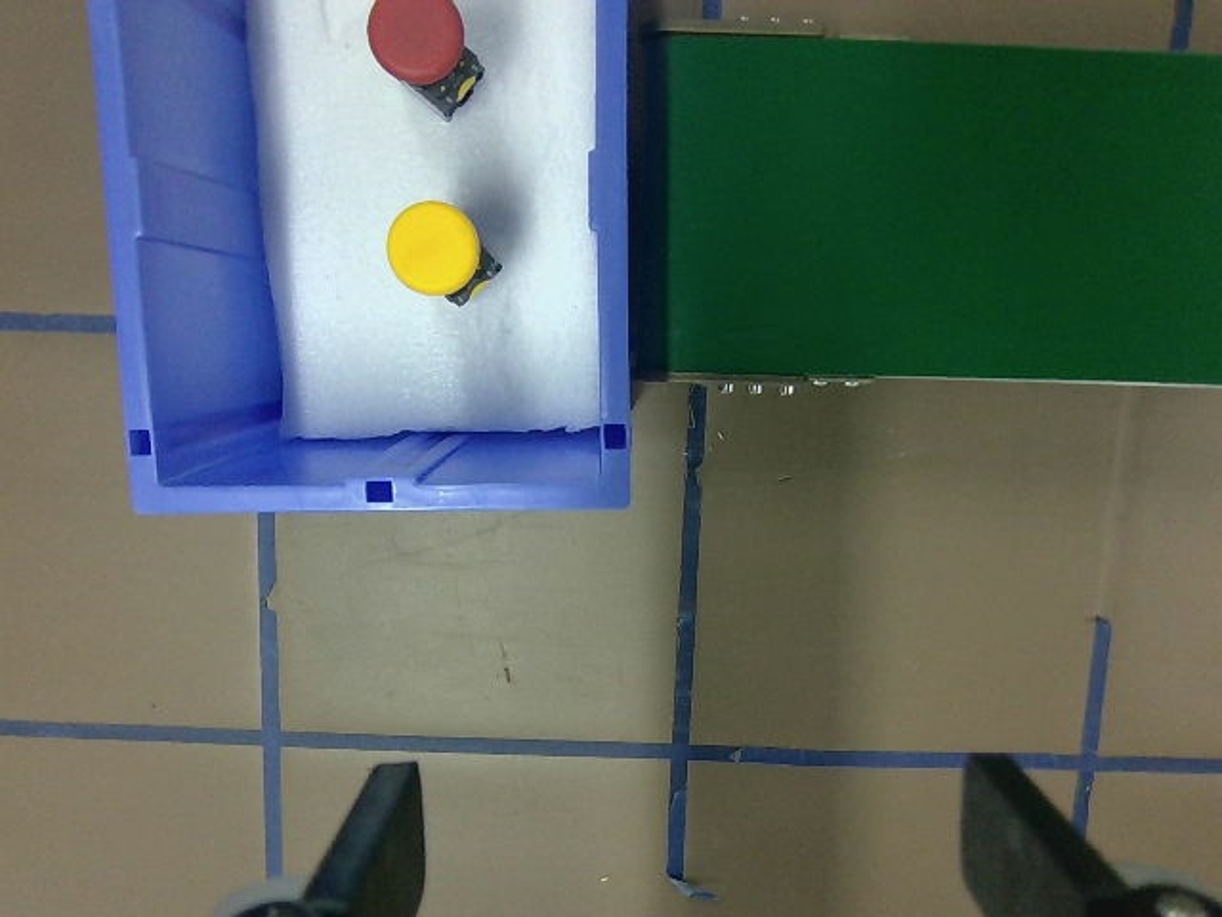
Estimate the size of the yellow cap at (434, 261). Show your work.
Actual size ≈ 3.8 cm
Opposite edges: (434, 201), (434, 295)
Size in pixels = 295 - 201 = 94 px
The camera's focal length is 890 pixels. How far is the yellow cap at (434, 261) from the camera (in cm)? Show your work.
Depth = focal length * actual size / size in pixels = 890 * 3.8 / 94 = 36.0 cm
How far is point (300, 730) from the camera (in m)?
0.519
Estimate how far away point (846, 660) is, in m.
0.511
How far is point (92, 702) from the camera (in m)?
0.518
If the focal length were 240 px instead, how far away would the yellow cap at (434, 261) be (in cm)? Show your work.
Depth = focal length * actual size / size in pixels = 240 * 3.8 / 94 = 9.7 cm
